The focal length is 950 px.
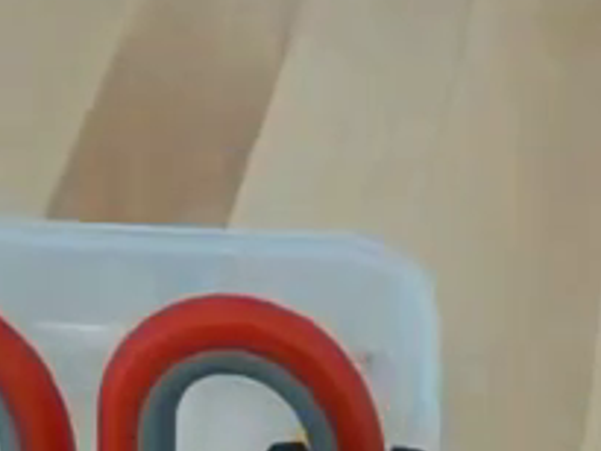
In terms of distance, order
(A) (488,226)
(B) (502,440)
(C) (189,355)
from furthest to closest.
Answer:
(A) (488,226) → (B) (502,440) → (C) (189,355)

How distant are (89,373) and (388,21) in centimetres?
13.4

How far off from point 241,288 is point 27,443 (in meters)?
0.126

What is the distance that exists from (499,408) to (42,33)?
0.173m

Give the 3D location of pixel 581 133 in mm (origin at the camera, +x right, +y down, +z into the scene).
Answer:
(75, -24, 259)

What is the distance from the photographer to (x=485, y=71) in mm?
272

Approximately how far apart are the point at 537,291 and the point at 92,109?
0.131 metres

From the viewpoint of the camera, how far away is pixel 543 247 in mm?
240

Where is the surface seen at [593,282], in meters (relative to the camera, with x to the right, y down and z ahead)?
(0.071, 0.014, 0.233)

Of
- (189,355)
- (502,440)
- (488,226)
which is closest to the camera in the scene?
(189,355)

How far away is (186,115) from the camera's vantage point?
0.878 feet

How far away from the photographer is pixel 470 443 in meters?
0.211

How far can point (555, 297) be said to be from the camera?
0.760 feet

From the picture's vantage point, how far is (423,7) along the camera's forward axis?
287 mm

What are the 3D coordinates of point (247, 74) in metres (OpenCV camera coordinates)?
(-0.015, -0.042, 0.275)

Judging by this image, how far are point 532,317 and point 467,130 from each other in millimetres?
58

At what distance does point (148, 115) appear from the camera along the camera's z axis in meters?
0.269

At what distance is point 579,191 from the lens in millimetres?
248

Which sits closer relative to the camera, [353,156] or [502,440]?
[502,440]

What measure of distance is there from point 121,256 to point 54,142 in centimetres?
4.7

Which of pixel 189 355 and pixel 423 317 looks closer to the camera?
pixel 189 355

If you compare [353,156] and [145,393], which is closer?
[145,393]

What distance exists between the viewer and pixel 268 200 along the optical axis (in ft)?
0.822
